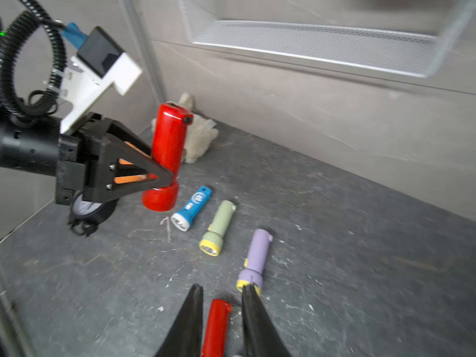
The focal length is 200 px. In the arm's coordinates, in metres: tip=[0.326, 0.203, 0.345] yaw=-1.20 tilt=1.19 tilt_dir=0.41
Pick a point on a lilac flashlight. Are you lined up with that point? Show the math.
Lilac flashlight: at (250, 275)
Going straight down, the gripper lands at: (242, 348)
Error right in the image ≈ 0.018 m
Error up in the image ≈ 0.097 m
Image right, in the arm's axes = (cos(yaw), sin(yaw)) = (cos(-1.20), sin(-1.20)) = (0.362, -0.932)
Image up, in the arm's axes = (-sin(yaw), cos(yaw)) = (0.932, 0.362)
Move = error right * image right + error up * image up = 0.018 * (0.362, -0.932) + 0.097 * (0.932, 0.362) = (0.097, 0.018) m
Target = tip + move = (0.326, 0.203) + (0.097, 0.018) = (0.423, 0.221) m
Distance to move = sqrt(0.097^2 + 0.018^2) = 0.099 m
Lined up (within 0.02 m)? 0.099 >= 0.02, so no
